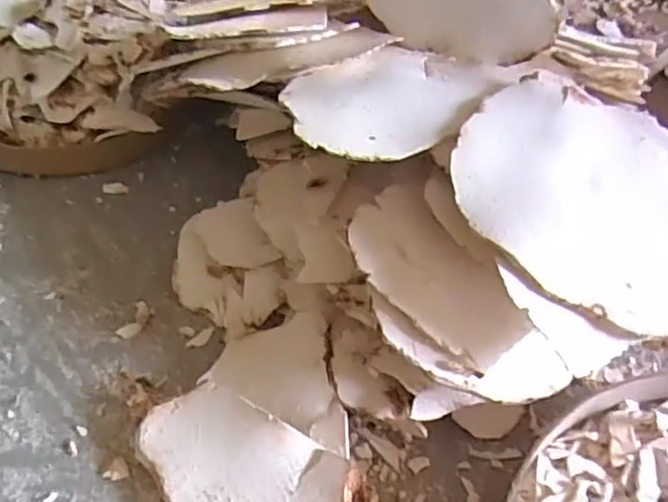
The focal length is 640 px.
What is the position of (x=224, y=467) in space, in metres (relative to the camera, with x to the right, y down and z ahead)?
(-0.070, 0.139, 0.413)

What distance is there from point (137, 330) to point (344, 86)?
0.249 m

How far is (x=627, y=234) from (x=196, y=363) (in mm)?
317

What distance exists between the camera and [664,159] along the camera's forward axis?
0.434 m

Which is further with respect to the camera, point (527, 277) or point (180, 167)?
point (180, 167)

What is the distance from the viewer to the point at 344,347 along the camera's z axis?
46.1 centimetres

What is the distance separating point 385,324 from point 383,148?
0.378 ft

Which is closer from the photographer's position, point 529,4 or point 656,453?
point 656,453

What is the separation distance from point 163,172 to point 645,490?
487mm

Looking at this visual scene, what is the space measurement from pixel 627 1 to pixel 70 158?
66.5 cm

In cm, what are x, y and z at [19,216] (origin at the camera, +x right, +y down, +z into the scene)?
(-29.0, -3.2, 59.1)

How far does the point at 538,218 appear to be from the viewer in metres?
0.392

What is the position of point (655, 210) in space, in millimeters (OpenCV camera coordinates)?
(207, -26, 411)

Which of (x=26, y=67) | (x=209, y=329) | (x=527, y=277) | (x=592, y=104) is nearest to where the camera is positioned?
(x=527, y=277)

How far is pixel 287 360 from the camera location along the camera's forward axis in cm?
45.9

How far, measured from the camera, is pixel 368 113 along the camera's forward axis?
443mm

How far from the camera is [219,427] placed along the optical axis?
16.85 inches

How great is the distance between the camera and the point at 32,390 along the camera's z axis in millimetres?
469

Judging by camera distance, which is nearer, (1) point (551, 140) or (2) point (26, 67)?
(1) point (551, 140)

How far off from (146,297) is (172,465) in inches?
6.31

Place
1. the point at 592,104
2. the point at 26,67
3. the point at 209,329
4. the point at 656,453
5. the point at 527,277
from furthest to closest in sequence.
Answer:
the point at 26,67 > the point at 209,329 > the point at 592,104 > the point at 656,453 > the point at 527,277

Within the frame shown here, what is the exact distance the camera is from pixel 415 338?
38.4 cm

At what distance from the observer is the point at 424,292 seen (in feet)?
1.299
